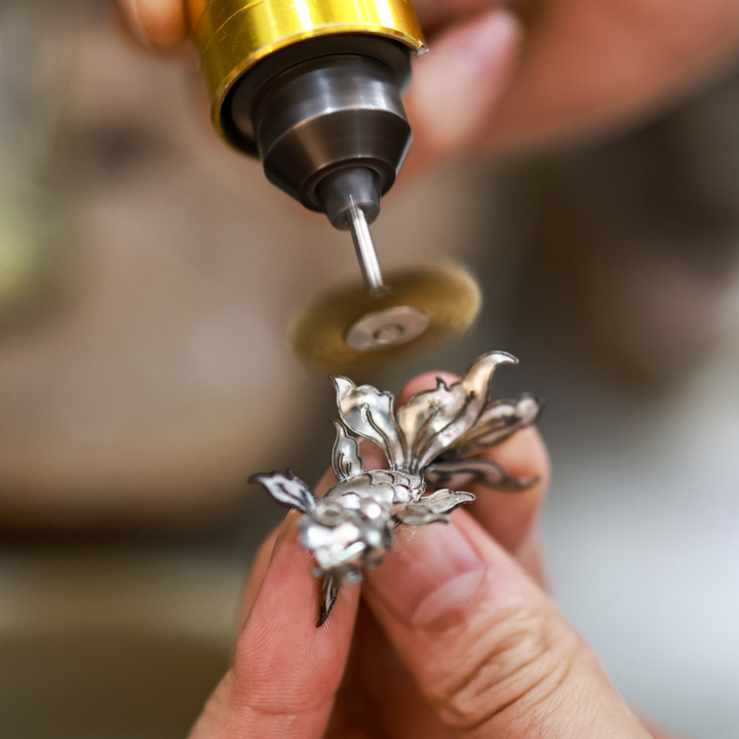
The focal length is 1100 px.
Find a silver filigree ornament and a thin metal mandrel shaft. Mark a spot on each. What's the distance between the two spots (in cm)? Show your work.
Silver filigree ornament: pixel (412, 467), depth ≈ 13.4 cm
Thin metal mandrel shaft: pixel (364, 248), depth ≈ 12.7 cm
Offset across the image ≈ 2.6 cm
Depth offset = 13.4 - 12.7 = 0.7 cm
Distance = sqrt(offset across the image^2 + depth offset^2) = sqrt(2.6^2 + 0.7^2) = 2.7 cm
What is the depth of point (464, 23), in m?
0.184
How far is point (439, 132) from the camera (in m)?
0.184
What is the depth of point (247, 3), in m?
0.117
